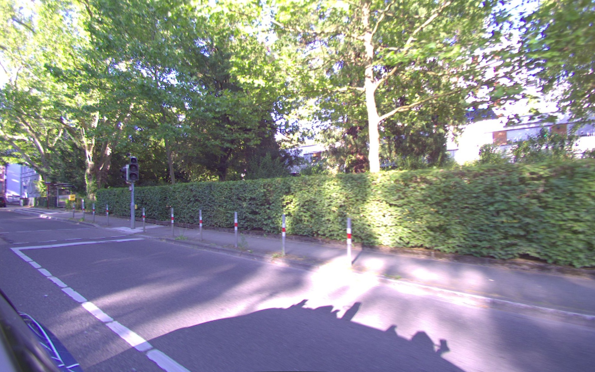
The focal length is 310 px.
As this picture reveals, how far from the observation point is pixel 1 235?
12016mm

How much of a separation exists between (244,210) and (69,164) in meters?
27.6

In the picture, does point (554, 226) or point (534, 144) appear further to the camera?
point (534, 144)

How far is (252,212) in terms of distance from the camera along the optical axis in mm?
10990

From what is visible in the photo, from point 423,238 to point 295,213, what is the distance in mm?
3730

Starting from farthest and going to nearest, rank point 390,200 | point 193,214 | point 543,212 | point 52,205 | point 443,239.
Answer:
point 52,205
point 193,214
point 390,200
point 443,239
point 543,212

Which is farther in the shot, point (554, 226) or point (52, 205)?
point (52, 205)

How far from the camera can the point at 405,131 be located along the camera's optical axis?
1924 centimetres

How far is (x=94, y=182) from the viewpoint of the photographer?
88.5ft

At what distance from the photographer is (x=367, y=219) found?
7.59m

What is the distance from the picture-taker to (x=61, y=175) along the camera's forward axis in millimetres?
28521

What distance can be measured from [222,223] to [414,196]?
7.19 m

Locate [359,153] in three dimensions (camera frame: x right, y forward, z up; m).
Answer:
(4.99, 23.19, 2.28)

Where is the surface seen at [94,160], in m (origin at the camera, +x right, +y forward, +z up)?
(-17.30, 27.02, 2.06)

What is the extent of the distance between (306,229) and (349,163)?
15452 mm

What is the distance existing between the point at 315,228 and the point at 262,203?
2.25 m

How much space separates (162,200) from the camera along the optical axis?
15038mm

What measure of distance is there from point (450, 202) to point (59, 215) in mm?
28576

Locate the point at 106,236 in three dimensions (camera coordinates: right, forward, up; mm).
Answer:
(-7258, 12061, -1966)

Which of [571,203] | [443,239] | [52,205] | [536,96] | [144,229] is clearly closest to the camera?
[571,203]

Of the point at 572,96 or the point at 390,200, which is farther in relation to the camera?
the point at 572,96

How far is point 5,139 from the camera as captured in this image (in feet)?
109

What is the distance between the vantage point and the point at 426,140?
66.5 ft
